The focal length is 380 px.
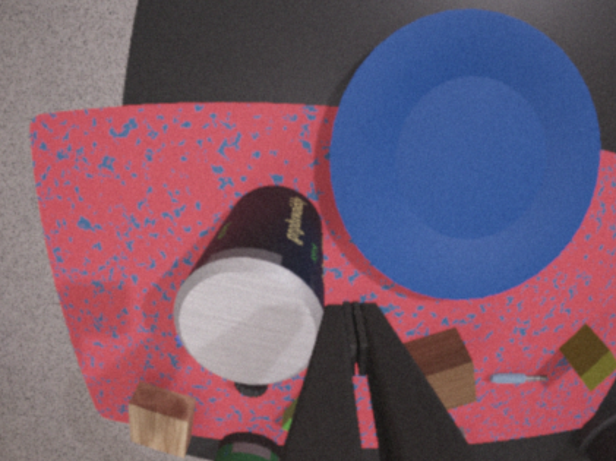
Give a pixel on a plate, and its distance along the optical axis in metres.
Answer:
(464,154), 0.241 metres

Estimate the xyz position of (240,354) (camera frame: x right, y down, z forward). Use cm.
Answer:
(-2.9, 5.3, 15.8)

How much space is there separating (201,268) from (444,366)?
0.654 feet

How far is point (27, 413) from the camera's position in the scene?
5.258ft

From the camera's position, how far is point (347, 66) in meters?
0.229

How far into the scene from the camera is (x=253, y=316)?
15.1 cm

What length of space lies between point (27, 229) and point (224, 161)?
138.3cm

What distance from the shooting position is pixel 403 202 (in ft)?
0.831

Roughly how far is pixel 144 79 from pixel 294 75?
0.338 feet

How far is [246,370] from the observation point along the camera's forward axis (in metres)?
0.161

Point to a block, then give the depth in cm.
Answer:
[447,366], 25.7 cm

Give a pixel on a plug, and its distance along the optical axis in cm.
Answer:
[515,378], 30.4 cm

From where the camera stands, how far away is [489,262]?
0.856 ft

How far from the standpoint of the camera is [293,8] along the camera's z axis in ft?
0.710

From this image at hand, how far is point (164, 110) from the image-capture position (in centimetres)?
23.9

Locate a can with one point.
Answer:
(256, 290)

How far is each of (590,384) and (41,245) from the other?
5.207ft

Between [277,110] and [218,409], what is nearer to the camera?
[277,110]

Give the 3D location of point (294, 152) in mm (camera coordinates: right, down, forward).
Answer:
(-9, -51, 248)
